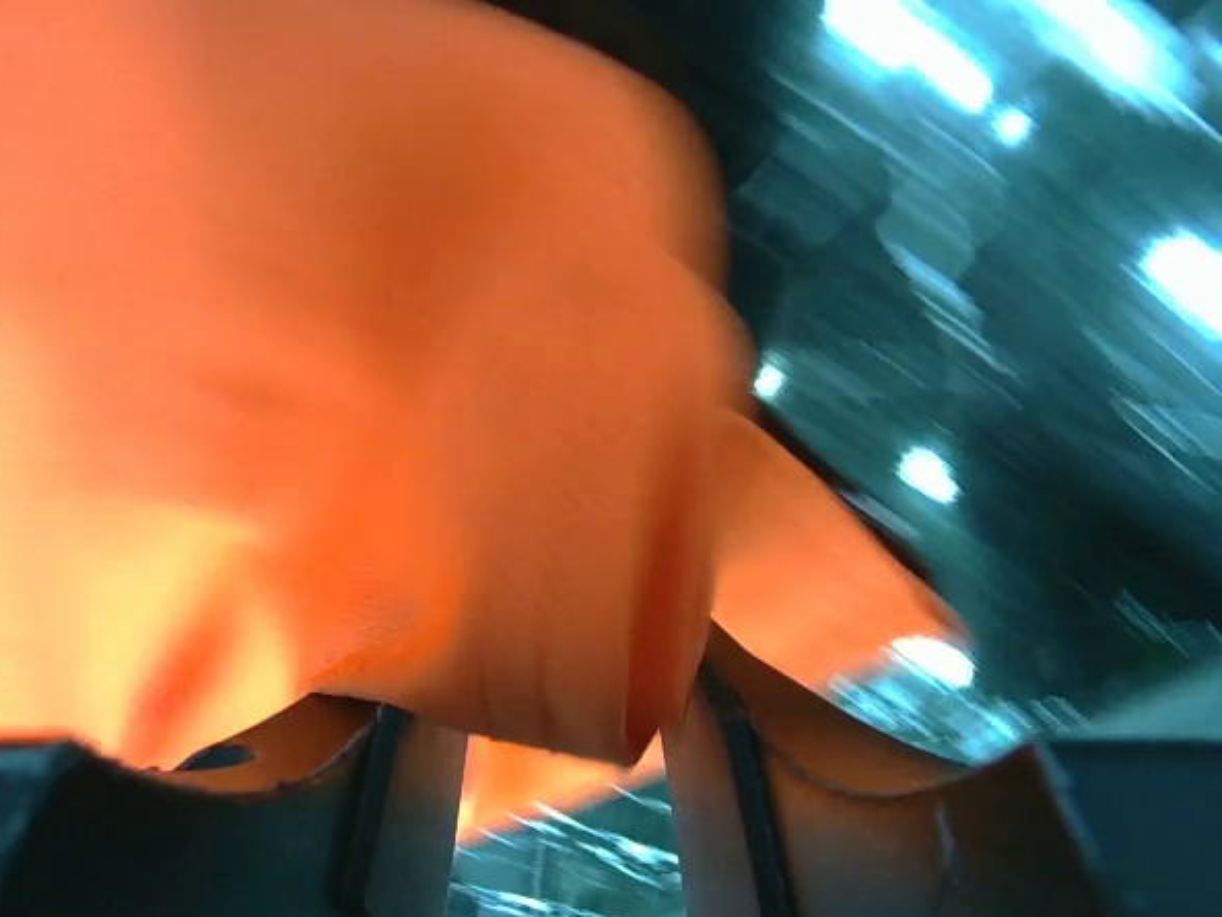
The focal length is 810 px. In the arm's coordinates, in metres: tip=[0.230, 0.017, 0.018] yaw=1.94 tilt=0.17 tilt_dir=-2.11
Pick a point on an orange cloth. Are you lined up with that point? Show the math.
Orange cloth: pixel (322, 345)
Going straight down, the gripper lands at: (568, 560)
Error right in the picture: about -0.037 m
Error up in the picture: about 0.049 m
Picture right, in the arm's axes = (cos(yaw), sin(yaw)) = (cos(1.94), sin(1.94)) = (-0.361, 0.933)
Picture up, in the arm's axes = (-sin(yaw), cos(yaw)) = (-0.933, -0.361)
Move = error right * picture right + error up * picture up = -0.037 * (-0.361, 0.933) + 0.049 * (-0.933, -0.361) = (-0.032, -0.052) m
Target = tip + move = (0.230, 0.017) + (-0.032, -0.052) = (0.198, -0.035) m
Distance to move = sqrt((-0.032)^2 + (-0.052)^2) = 0.061 m
Lined up (within 0.02 m)? 0.061 >= 0.02, so no
